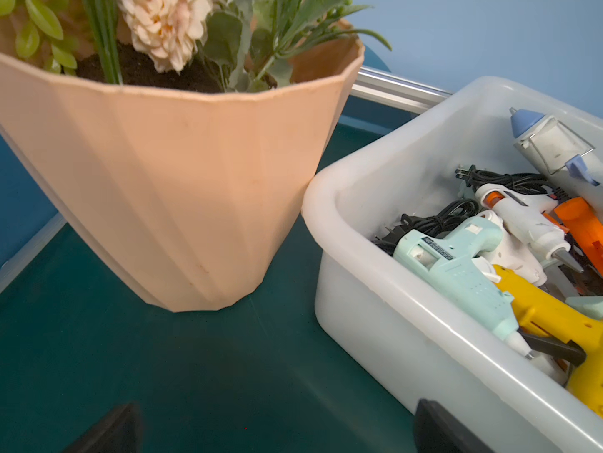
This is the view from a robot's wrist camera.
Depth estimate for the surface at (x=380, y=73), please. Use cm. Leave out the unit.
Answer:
43
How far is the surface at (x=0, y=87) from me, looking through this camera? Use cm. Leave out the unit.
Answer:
8
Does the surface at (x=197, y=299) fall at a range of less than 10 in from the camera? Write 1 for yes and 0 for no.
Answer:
1
